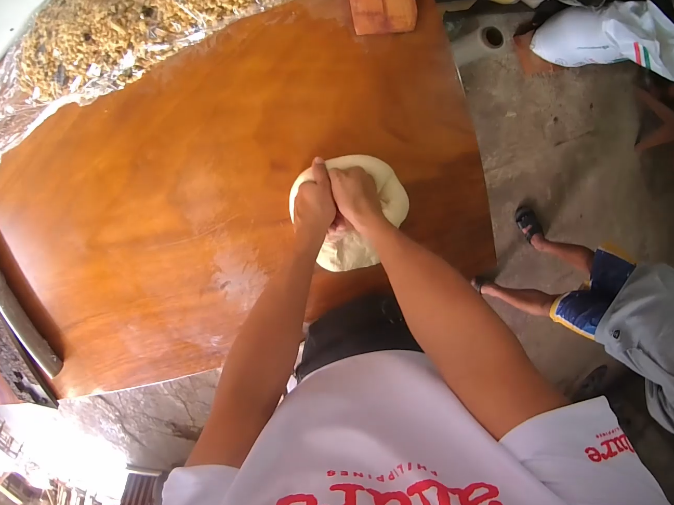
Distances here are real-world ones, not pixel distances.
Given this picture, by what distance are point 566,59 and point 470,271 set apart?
1.22m

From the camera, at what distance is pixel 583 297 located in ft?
3.28

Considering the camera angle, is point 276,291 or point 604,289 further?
point 604,289

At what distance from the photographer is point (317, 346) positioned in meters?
0.53

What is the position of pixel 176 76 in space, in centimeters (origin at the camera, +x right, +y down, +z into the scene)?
(-26.7, -28.5, 42.0)

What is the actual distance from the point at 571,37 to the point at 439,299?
4.635 feet

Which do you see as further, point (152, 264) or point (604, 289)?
point (604, 289)

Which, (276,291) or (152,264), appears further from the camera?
(152,264)

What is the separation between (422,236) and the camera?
0.61 m

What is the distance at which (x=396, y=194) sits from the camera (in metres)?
0.51

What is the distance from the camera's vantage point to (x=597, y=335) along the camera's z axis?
33.26 inches

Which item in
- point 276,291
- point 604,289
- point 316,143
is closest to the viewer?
point 276,291

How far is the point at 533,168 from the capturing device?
1350mm

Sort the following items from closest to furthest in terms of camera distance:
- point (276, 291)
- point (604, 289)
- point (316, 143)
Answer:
point (276, 291), point (316, 143), point (604, 289)

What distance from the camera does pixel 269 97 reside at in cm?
47.1

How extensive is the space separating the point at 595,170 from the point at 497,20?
41.39 inches

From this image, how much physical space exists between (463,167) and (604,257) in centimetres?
95.1

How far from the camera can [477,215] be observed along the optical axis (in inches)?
23.38

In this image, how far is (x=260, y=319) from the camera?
0.36 m

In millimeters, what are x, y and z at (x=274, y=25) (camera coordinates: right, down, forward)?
(-103, -363, 411)

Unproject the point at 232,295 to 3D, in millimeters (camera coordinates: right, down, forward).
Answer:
(-204, 85, 601)

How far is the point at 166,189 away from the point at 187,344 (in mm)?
348

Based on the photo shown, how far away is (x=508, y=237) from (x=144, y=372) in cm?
166.3
